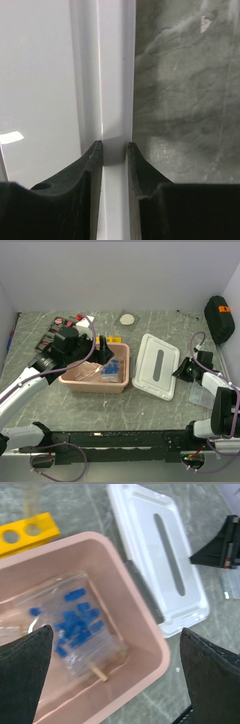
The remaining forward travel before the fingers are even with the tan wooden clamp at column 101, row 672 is forty-nine millimetres.
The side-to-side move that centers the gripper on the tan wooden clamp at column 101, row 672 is thirty-one millimetres left.
